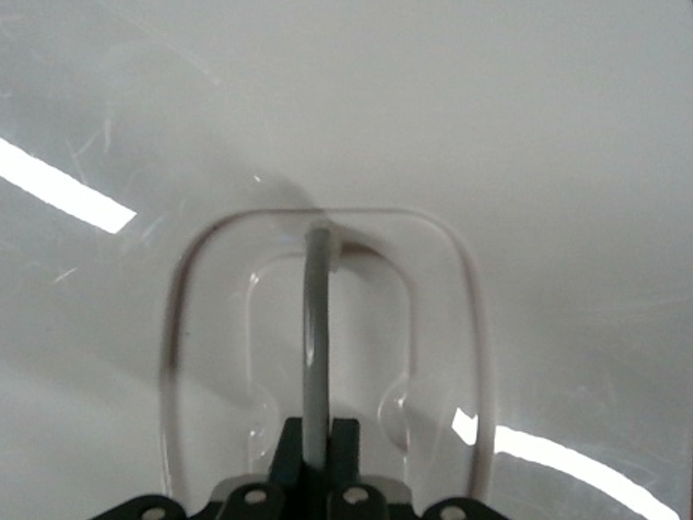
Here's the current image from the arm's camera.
Q1. how far away is the surface at (501, 143) from the camera in this shot
Use a full sentence.
A1. From where the picture was taken, the surface at (501, 143) is about 16.3 centimetres away.

Q2. How far back from the lens is the surface at (42, 48)? Use a full sentence.
A2. The camera depth at the surface at (42, 48) is 15.3 centimetres.

Q3. How far is the surface at (78, 211) from me, looking through this camera? Use a full sentence.
A3. The camera depth at the surface at (78, 211) is 16.1 centimetres.

Q4. Determine whether the surface at (370, 268) is positioned at a distance of less than 10 centimetres from the camera. Reply YES or NO.
A4. NO

Q5. Camera-to-surface at (559, 364) range? Use a full sentence.
A5. The depth of the surface at (559, 364) is 17.0 centimetres.

Q6. 30 centimetres: is the surface at (269, 236) farther than that from the camera? Reply YES or NO.
A6. NO

Q7. Need depth of the surface at (480, 441) from the camera. Use a full sentence.
A7. By my estimate, the surface at (480, 441) is 17.5 centimetres from the camera.

